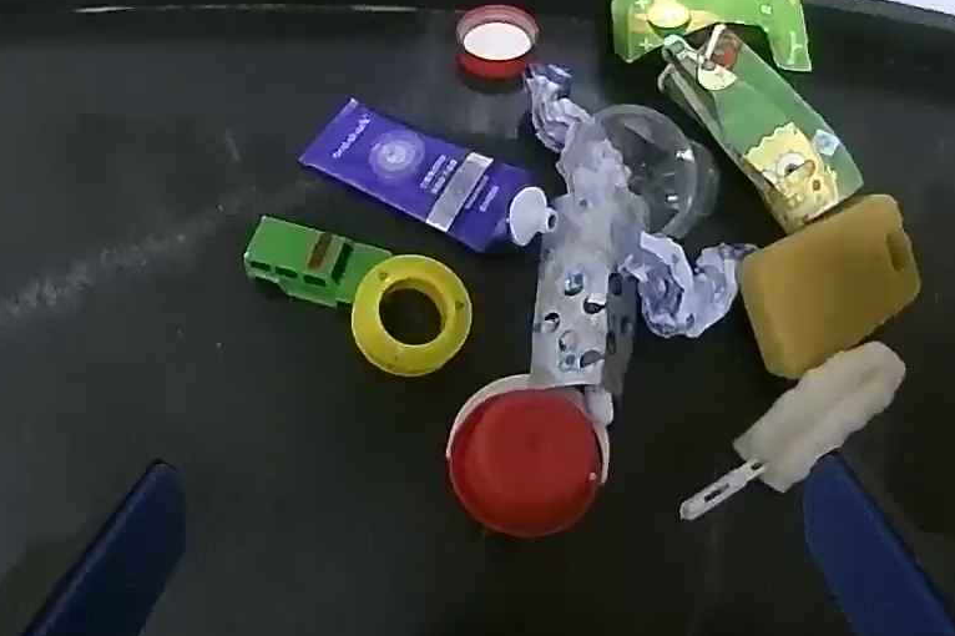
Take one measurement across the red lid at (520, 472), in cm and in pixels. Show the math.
Actual span ≈ 6.8 cm
Edges: (498, 533), (552, 389)
Apparent span = √((552 - 498)² + (533 - 389)²) = 154 px
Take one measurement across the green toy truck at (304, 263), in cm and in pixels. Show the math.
Actual span ≈ 6.5 cm
Edges: (245, 247), (363, 280)
Apparent span = √((363 - 245)² + (280 - 247)²) = 123 px
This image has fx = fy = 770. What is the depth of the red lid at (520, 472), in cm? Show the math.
Depth = focal length · actual span / apparent span = 770 · 6.8 / 154 = 34.0 cm
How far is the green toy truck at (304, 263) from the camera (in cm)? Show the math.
Depth = focal length · actual span / apparent span = 770 · 6.5 / 123 = 40.7 cm
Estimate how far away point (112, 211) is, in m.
0.42
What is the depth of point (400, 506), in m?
0.34
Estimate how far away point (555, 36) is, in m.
0.49
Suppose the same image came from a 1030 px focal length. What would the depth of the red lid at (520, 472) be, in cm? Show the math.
Depth = focal length · actual span / apparent span = 1030 · 6.8 / 154 = 45.5 cm
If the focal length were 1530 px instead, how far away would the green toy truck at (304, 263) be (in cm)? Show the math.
Depth = focal length · actual span / apparent span = 1530 · 6.5 / 123 = 80.9 cm
